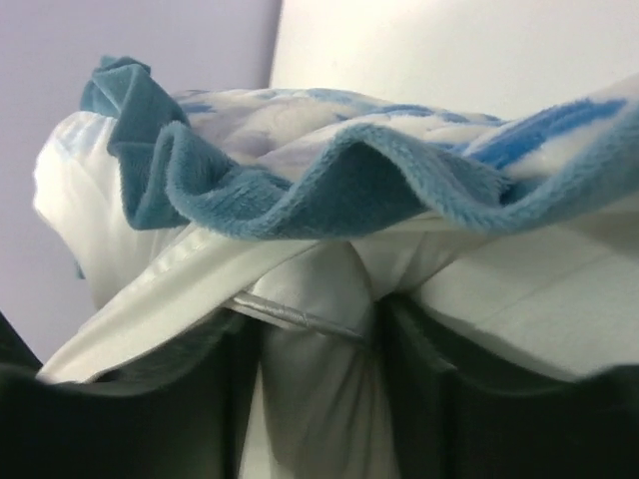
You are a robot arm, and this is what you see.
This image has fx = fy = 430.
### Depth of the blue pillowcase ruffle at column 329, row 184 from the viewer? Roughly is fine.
8 cm

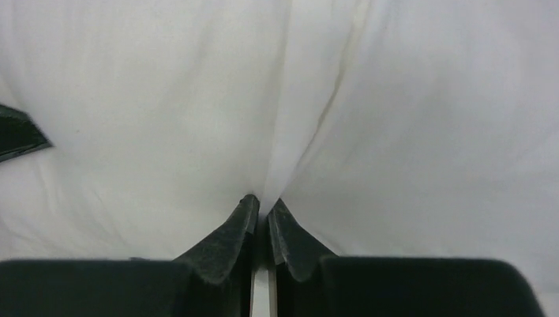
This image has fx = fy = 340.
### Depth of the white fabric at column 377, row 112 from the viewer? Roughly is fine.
14 cm

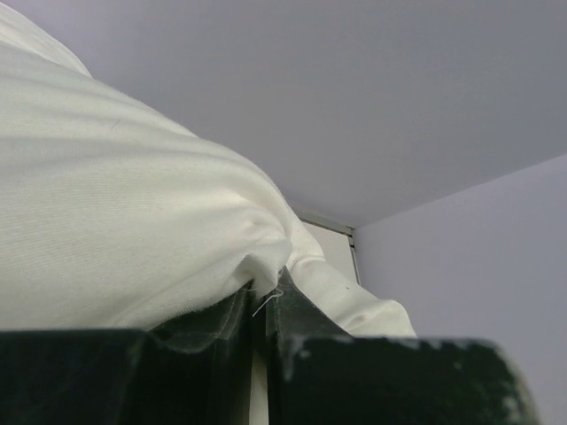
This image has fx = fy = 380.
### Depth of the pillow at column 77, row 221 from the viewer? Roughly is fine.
15 cm

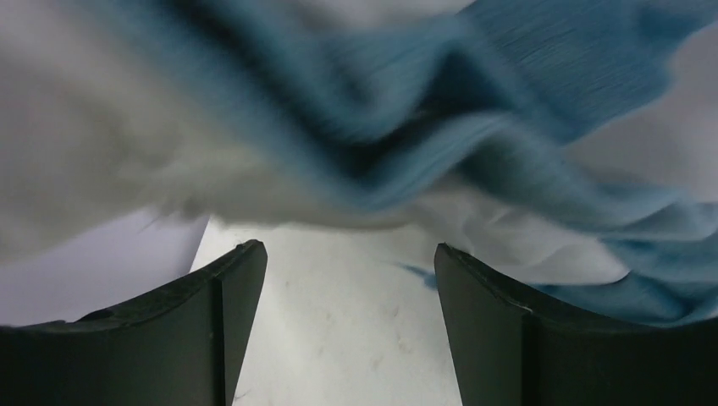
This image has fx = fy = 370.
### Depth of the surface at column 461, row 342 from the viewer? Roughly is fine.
12 cm

